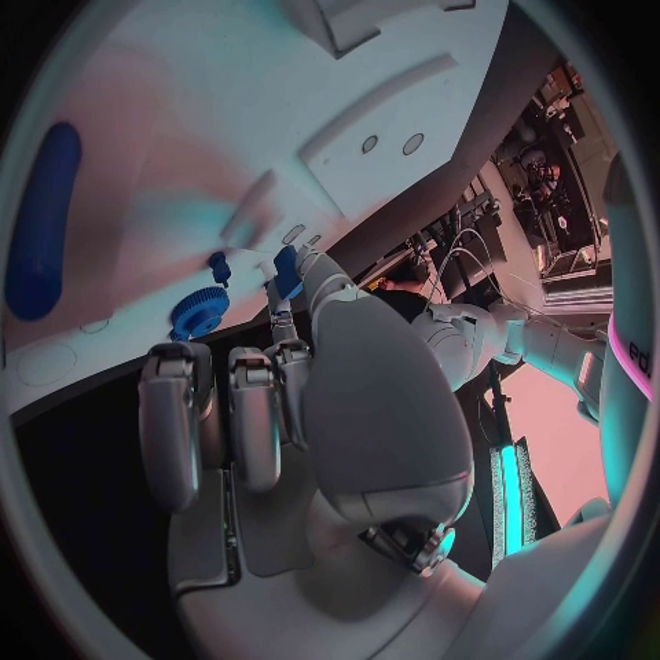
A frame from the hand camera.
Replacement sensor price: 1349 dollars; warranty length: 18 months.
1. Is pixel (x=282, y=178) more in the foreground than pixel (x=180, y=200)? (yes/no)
no
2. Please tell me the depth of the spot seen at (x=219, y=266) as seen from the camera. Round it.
12 cm
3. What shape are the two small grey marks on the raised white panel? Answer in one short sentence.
They are oval.
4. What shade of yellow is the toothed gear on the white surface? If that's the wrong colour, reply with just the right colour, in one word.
Blue
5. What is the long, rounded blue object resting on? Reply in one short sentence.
It is resting on the white surface.
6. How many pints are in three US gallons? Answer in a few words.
24 pints
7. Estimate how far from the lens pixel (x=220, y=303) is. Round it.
17 cm
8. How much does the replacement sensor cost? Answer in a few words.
1349 dollars
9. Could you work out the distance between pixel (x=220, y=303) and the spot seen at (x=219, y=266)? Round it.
5 cm
